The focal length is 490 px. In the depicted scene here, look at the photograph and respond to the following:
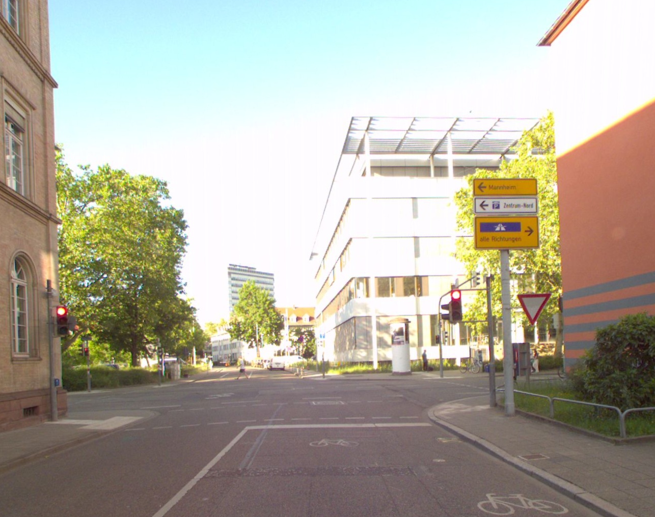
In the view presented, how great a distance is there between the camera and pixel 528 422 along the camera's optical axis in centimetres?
967

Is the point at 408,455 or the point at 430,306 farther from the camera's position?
the point at 430,306

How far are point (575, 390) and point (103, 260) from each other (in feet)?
92.0

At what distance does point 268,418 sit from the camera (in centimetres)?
1222

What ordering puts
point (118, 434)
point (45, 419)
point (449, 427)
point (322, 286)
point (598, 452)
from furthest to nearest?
1. point (322, 286)
2. point (45, 419)
3. point (118, 434)
4. point (449, 427)
5. point (598, 452)

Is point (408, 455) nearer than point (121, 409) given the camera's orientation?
Yes

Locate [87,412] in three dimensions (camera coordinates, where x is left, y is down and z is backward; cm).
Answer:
(837, 530, -1654)

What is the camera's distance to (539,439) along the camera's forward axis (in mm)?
7926

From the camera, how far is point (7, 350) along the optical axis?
11.9 meters

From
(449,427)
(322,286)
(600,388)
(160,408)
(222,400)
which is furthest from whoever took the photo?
(322,286)

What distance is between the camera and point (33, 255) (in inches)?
549

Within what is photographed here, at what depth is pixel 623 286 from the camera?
1432cm

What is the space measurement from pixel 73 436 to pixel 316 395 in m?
10.3

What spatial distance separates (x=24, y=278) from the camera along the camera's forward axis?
13745mm

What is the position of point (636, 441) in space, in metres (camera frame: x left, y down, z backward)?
(-4.73, 2.74, -7.16)

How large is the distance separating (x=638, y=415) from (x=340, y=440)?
5199 mm

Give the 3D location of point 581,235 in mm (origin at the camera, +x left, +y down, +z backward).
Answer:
(-8264, -647, -16492)

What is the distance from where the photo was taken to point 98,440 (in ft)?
34.1

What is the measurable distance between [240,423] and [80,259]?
73.3ft

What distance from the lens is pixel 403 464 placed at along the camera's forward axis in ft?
22.2

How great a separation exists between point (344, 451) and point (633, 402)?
510 centimetres

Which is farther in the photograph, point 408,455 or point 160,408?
point 160,408

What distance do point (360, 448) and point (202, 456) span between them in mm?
2642
